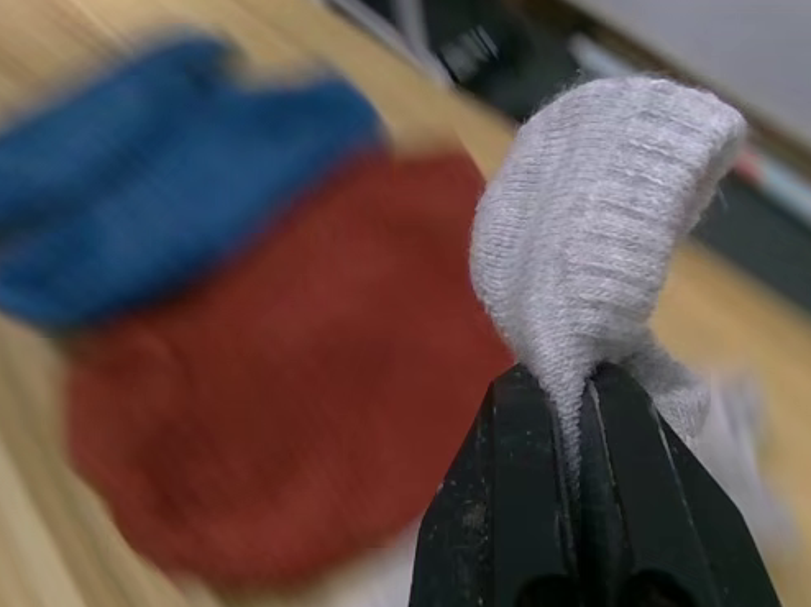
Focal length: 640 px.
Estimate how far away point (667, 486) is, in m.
0.07
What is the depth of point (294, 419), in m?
0.21
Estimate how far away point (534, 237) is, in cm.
9.3
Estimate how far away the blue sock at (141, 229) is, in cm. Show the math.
Real span ≈ 16.2 cm
Endpoints: (26, 319), (336, 79)
Span in the image = √((336 − 26)² + (319 − 79)²) = 392 px
Distance from the camera = focal length × real span / span in the image = 640 × 16.2 / 392 = 26.4 cm
